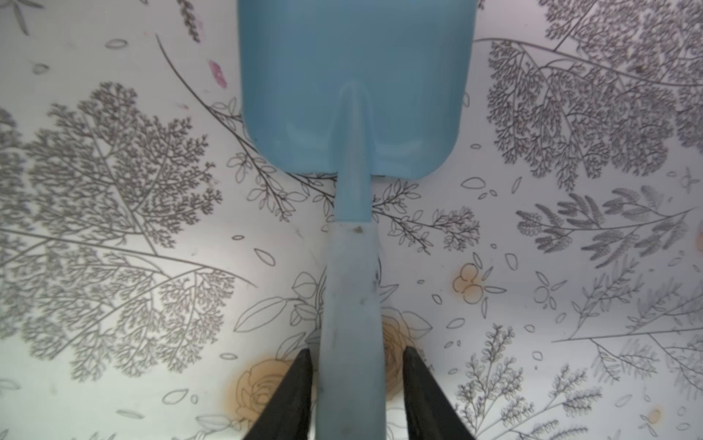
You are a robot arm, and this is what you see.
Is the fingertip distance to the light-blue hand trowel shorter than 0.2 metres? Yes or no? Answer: yes
